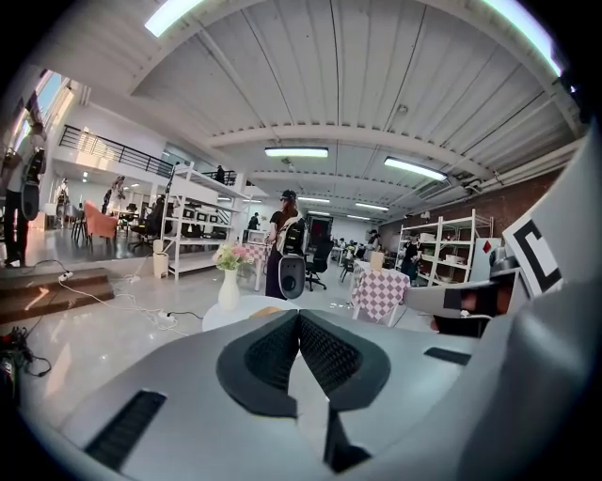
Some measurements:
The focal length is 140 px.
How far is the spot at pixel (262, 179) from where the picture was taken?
about 14.7 ft
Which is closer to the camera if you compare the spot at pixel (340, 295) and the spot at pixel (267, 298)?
the spot at pixel (267, 298)
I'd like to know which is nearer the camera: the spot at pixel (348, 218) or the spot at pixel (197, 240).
the spot at pixel (197, 240)
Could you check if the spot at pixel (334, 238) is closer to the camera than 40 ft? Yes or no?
yes
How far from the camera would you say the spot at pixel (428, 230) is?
about 10.2 ft
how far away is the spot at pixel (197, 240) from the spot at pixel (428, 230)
about 18.8 ft
